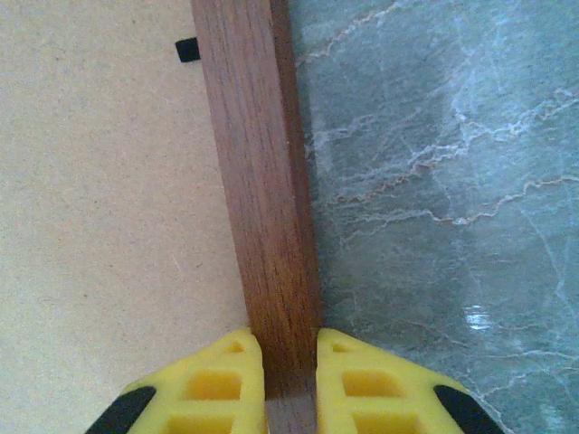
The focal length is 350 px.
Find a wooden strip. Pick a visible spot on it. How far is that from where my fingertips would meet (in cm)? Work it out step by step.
Where the fingertips would meet: pixel (294, 346), depth ≈ 9.3 cm
Wooden strip: pixel (244, 36), depth ≈ 6.8 cm
Forward = object depth - fingertip depth = 6.8 - 9.3 = -2.5 cm
Right of the fingertips ≈ -1.0 cm
Down from the fingertips ≈ -6.9 cm
Straight-line distance = √(forward² + right² + down²) = √((-2.5)² + (-1.0)² + (-6.9)²) = 7.4 cm
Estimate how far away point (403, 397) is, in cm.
6.2
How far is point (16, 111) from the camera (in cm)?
9.6
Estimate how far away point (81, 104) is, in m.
0.091
